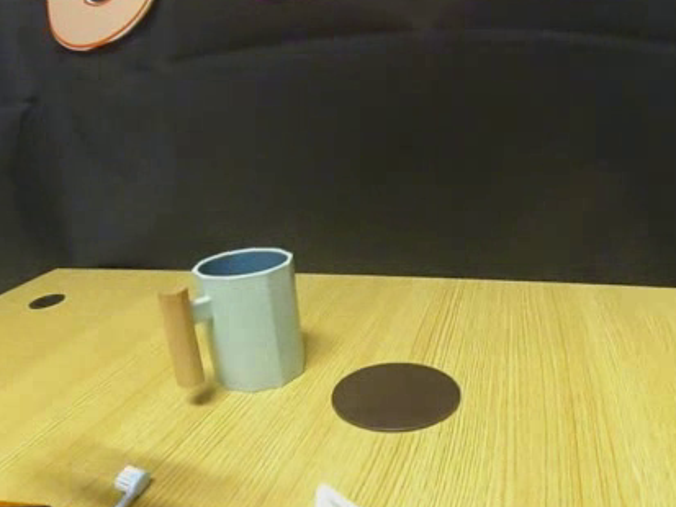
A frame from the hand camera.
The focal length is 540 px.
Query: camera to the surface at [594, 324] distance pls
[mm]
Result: 416
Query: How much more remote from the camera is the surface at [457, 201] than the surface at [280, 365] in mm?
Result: 148
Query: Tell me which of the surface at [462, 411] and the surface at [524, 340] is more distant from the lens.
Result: surface at [524, 340]
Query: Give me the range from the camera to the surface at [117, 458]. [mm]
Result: 303
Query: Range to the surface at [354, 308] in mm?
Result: 510
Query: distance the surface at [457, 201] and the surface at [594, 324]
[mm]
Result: 197
